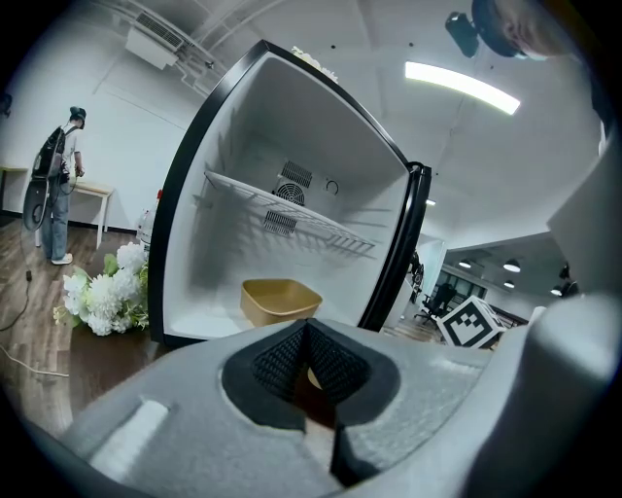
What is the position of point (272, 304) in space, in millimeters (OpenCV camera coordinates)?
(-81, 134, 316)

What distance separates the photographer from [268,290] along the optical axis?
1.068 ft

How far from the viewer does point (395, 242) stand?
0.314 meters

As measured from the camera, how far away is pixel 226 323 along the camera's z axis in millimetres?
205

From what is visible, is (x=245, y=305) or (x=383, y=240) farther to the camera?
(x=383, y=240)

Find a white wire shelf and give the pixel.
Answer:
(314, 215)

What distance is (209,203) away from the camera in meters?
0.239

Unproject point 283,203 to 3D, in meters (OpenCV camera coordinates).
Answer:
(-0.037, -0.063, 0.211)

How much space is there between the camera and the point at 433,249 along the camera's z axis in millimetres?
3834

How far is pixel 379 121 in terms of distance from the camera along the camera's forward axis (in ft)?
7.627

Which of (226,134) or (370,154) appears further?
(370,154)

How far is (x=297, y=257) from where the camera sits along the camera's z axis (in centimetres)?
45.1

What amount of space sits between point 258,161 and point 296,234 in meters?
0.228

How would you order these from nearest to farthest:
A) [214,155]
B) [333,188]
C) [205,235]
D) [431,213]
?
[214,155] < [205,235] < [333,188] < [431,213]

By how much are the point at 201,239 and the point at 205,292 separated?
0.105 m

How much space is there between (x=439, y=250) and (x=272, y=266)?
17.505ft

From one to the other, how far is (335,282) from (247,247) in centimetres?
26.6

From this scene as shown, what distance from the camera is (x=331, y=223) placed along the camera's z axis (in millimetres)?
259
